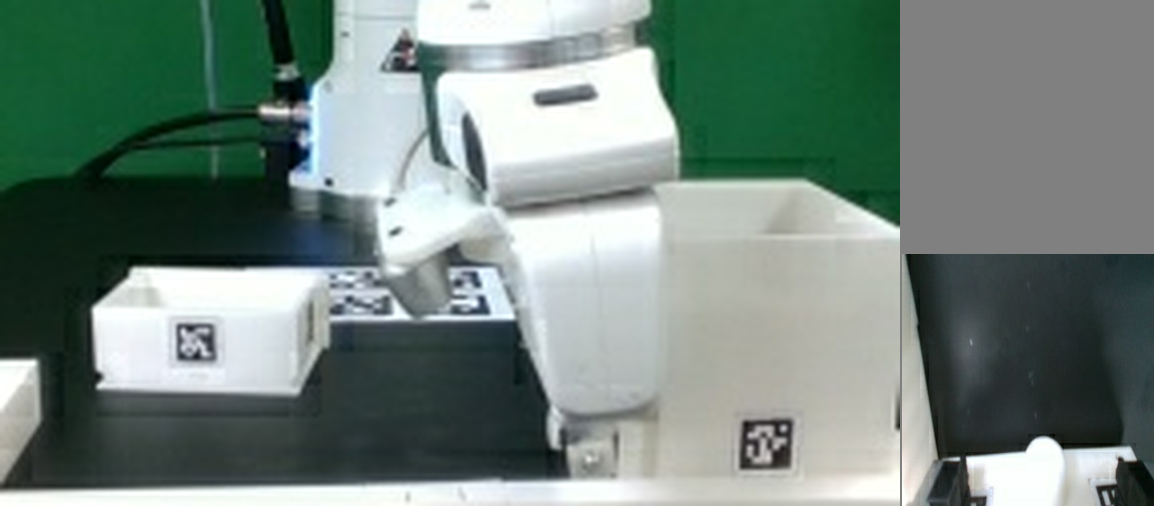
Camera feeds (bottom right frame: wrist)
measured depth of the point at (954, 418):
99 millimeters
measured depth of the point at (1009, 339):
90 millimeters
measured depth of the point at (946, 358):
90 millimeters
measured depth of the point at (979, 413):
99 millimeters
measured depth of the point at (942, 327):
86 millimeters
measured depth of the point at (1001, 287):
83 millimeters
